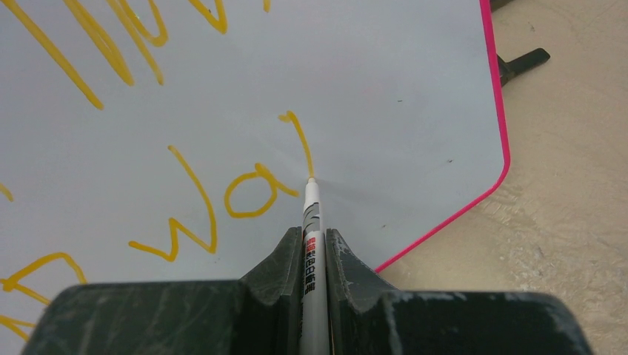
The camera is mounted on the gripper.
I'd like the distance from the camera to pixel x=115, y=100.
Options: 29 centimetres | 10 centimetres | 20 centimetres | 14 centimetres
14 centimetres
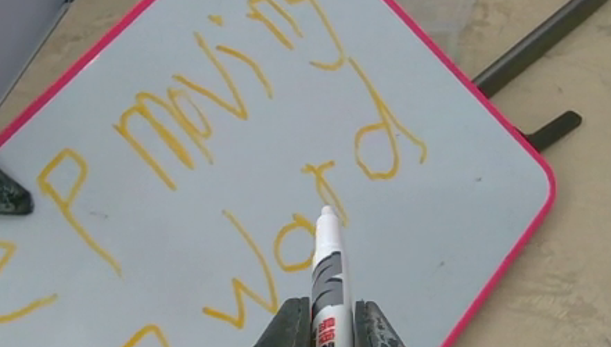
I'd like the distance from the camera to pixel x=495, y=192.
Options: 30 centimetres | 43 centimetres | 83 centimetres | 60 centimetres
43 centimetres
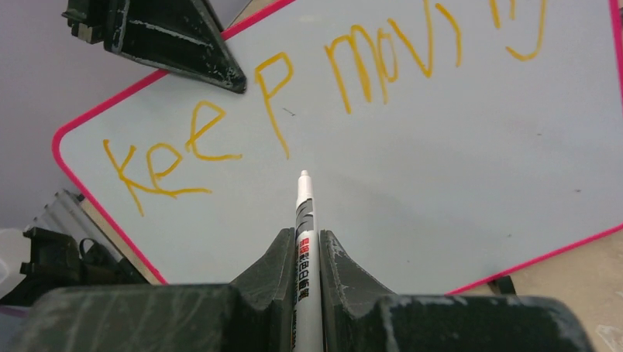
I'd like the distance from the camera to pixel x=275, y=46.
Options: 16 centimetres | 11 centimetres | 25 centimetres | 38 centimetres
25 centimetres
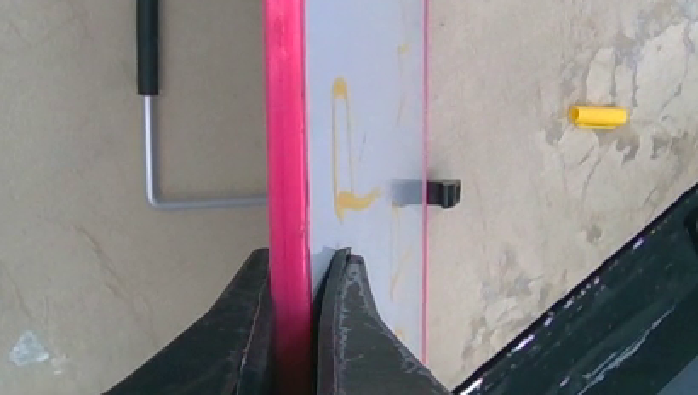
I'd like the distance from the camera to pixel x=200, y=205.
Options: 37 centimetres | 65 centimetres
37 centimetres
